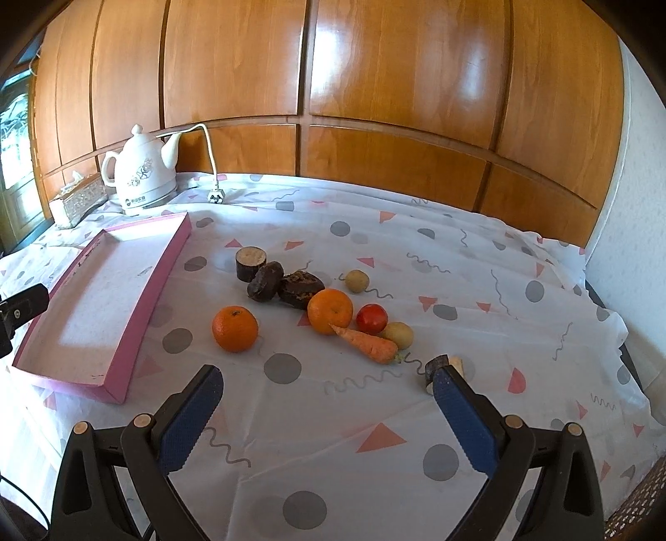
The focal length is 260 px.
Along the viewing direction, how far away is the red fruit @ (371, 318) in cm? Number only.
22.8
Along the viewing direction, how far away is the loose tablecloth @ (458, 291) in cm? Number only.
30.1
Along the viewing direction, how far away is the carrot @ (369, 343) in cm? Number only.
20.8
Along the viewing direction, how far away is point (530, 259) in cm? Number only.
35.1
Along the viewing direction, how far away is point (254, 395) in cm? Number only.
17.6
